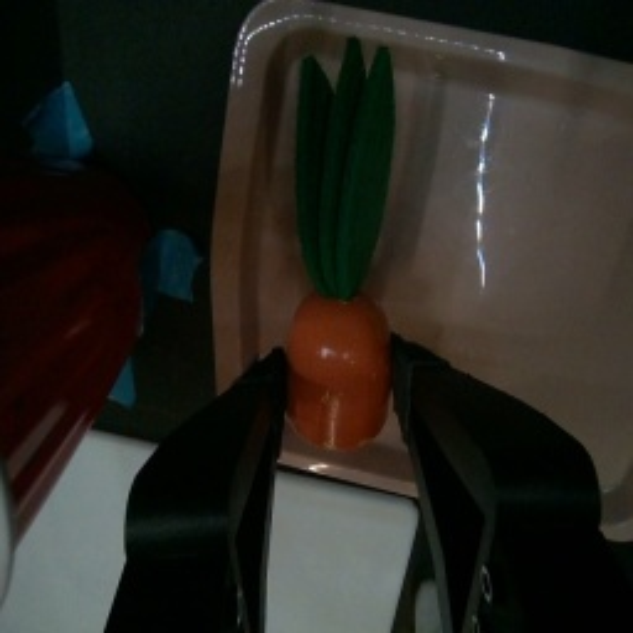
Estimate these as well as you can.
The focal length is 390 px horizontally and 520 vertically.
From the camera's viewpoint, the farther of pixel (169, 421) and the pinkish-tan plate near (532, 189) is pixel (169, 421).
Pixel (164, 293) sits 0.18 m from the camera.
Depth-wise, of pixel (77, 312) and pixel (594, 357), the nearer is pixel (77, 312).
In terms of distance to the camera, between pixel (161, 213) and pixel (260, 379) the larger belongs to pixel (161, 213).
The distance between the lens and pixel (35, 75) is 0.16 m.
